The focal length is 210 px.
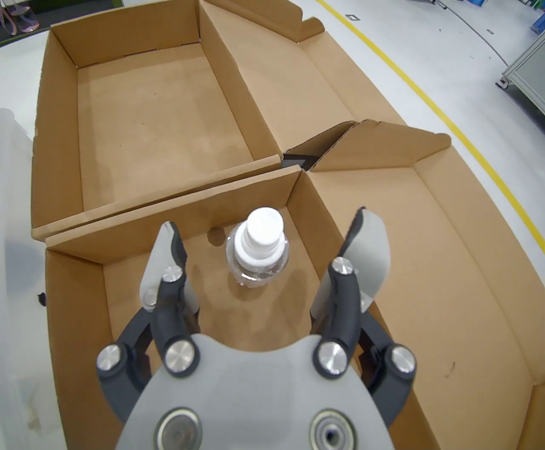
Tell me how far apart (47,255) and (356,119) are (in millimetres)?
407

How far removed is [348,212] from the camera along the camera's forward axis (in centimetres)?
17.8

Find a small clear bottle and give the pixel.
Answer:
(259, 256)

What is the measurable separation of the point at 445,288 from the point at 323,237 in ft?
0.44

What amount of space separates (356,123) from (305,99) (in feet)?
0.44

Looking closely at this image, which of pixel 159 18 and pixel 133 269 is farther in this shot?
pixel 159 18

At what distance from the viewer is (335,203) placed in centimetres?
17.8

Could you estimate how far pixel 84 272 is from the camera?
173mm

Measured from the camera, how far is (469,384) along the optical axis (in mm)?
148

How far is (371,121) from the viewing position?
164 mm

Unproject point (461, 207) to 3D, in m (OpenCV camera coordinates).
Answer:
(0.264, -0.015, 0.254)

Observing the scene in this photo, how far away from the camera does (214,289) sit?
203 mm

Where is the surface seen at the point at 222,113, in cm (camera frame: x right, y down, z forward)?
(-5.9, -14.6, 28.4)

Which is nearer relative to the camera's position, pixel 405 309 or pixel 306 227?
pixel 405 309

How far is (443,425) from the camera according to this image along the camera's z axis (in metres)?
0.12

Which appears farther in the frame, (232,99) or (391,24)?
(391,24)

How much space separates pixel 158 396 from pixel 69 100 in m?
0.37

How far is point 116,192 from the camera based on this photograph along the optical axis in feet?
0.76
